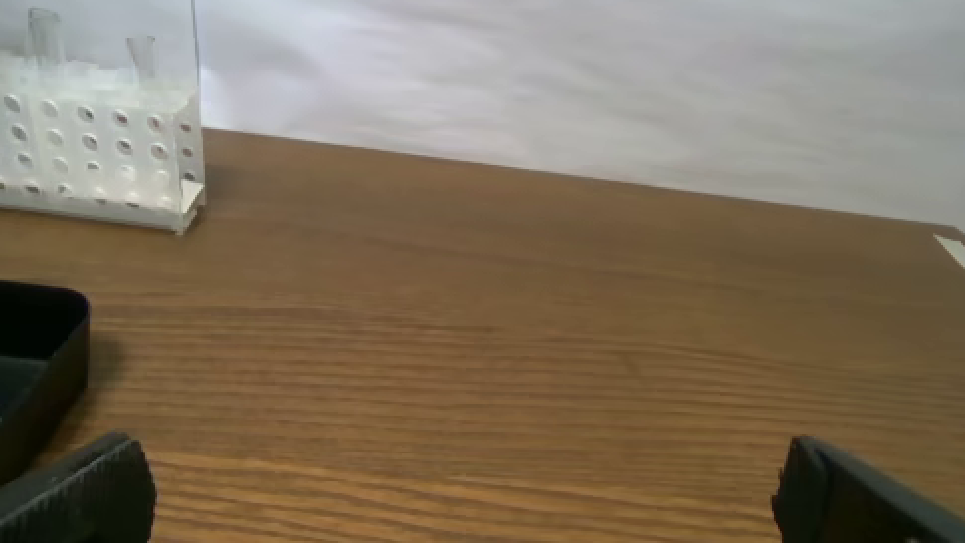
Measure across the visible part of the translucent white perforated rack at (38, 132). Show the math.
Real size ≈ 12.9 cm
Edges: (31, 210), (54, 17)
Size in pixels = √((54 - 31)² + (210 - 17)²) = 194 px
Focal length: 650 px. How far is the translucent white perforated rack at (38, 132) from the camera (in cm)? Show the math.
Depth = focal length · real size / size in pixels = 650 · 12.9 / 194 = 43.2 cm
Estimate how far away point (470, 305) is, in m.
0.430
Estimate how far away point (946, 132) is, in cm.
63.0
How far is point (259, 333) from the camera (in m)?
0.375
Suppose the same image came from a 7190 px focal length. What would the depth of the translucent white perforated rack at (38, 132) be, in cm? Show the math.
Depth = focal length · real size / size in pixels = 7190 · 12.9 / 194 = 478.1 cm
